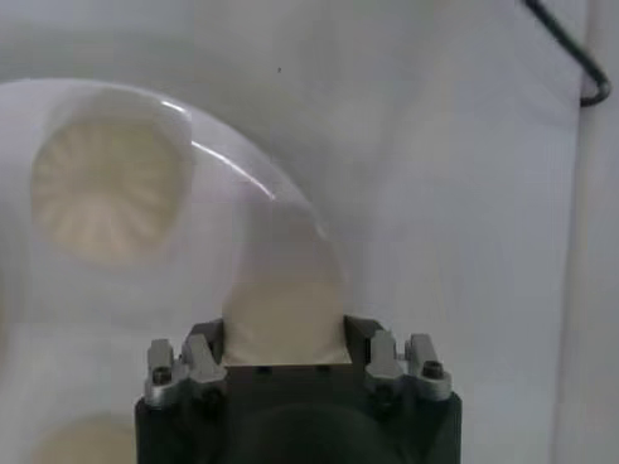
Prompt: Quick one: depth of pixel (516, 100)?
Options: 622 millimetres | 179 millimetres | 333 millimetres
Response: 333 millimetres

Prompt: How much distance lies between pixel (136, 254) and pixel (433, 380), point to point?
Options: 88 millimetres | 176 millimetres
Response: 176 millimetres

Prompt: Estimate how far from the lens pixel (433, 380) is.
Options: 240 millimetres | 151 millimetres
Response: 151 millimetres

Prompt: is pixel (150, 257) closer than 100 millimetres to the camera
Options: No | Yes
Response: No

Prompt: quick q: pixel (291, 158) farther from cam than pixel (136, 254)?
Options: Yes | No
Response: Yes

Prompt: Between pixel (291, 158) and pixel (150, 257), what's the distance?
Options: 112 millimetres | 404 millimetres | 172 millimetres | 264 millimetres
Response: 112 millimetres

